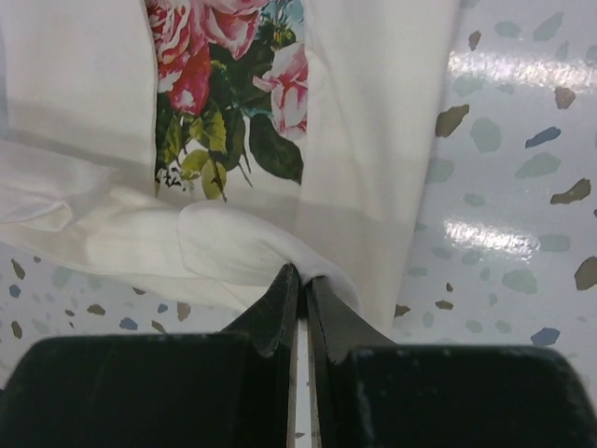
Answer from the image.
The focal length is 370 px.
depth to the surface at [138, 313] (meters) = 0.296
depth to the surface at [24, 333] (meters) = 0.345
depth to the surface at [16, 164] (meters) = 0.205
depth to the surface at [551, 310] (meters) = 0.211
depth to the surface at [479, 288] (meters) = 0.218
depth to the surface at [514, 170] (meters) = 0.193
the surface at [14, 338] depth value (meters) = 0.352
